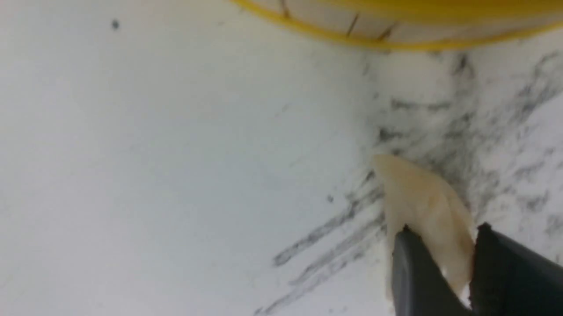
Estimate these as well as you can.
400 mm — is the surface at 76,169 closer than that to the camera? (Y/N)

Y

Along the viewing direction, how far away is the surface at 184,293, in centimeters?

Around 15.9 cm

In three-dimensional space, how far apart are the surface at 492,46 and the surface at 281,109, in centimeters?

Around 7.5 cm

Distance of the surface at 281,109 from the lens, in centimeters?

Around 14.4 cm

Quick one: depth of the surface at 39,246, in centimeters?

Around 15.8 cm

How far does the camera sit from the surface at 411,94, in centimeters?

Around 14.1 cm

